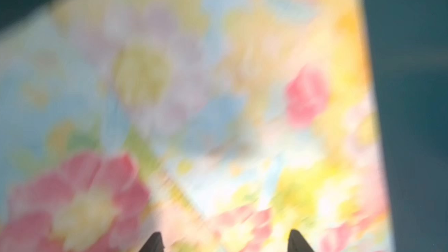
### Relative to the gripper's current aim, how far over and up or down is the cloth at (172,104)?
The move is 26 mm to the left and 37 mm up.

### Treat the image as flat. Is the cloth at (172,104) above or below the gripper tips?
The cloth at (172,104) appears above the gripper tips in the image.

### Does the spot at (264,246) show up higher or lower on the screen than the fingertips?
The spot at (264,246) is lower in the frame.

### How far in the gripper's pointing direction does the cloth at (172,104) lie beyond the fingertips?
31 mm ahead.

